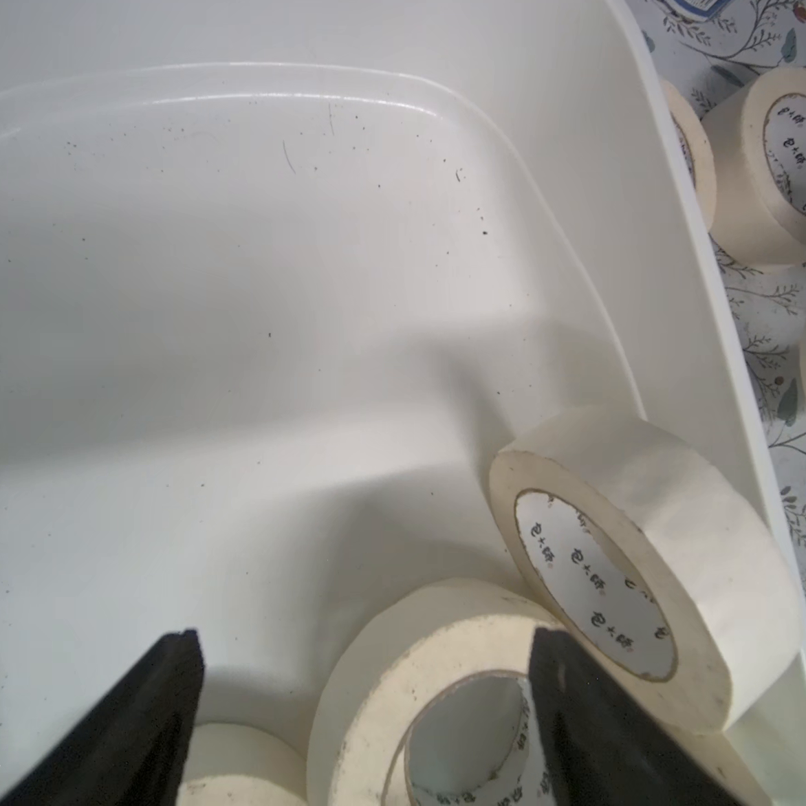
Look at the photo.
From the wrist cam's viewpoint, getting the tool on the roll at column 784, row 133 means going up.
The horizontal offset in the image from the tool tip to the roll at column 784, row 133 is 29.8 centimeters right.
The along-axis distance from the fingertips to the roll at column 784, row 133 works out to 30.3 centimeters.
